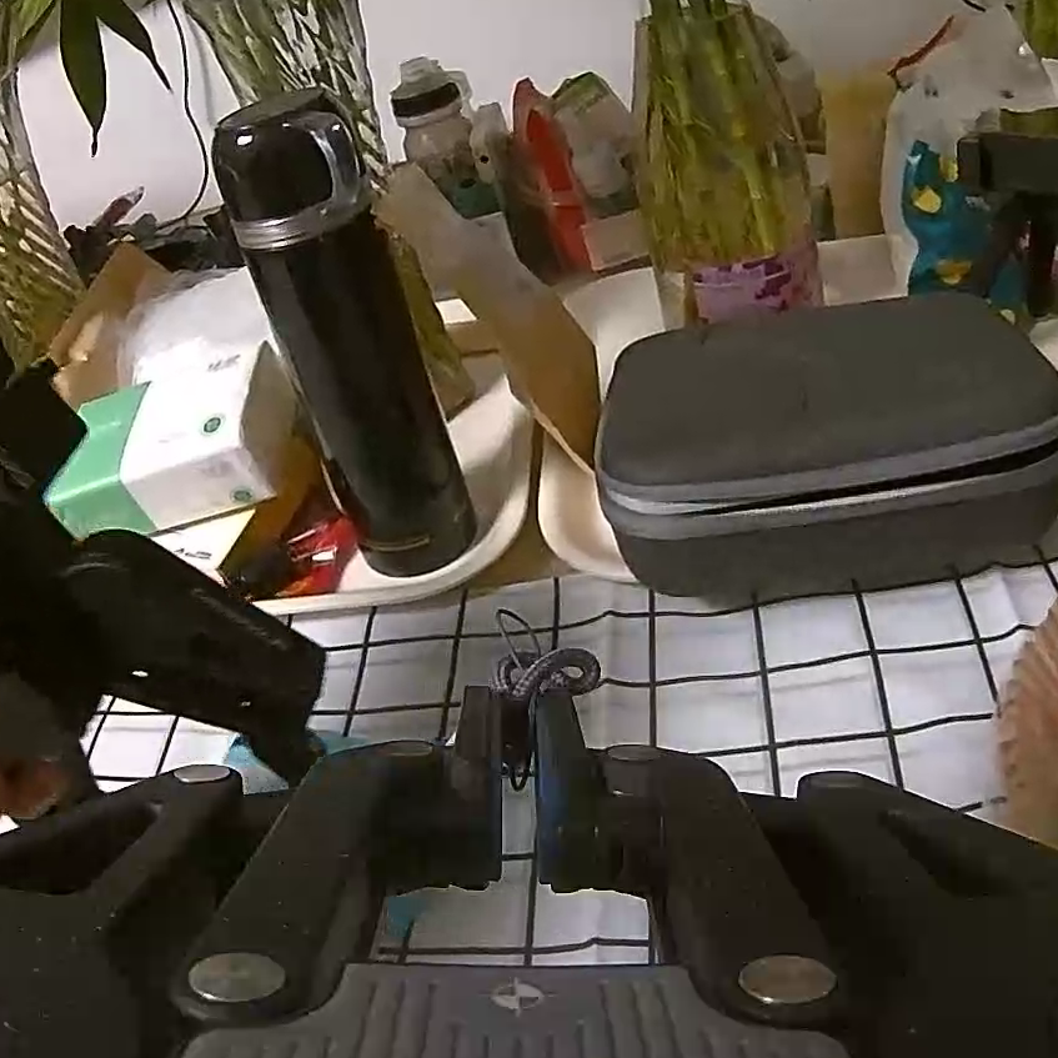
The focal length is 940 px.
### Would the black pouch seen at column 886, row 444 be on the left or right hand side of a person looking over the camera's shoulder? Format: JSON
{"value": "right"}

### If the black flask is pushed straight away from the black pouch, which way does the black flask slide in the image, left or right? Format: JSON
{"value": "left"}

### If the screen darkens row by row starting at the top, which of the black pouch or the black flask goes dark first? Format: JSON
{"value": "the black flask"}

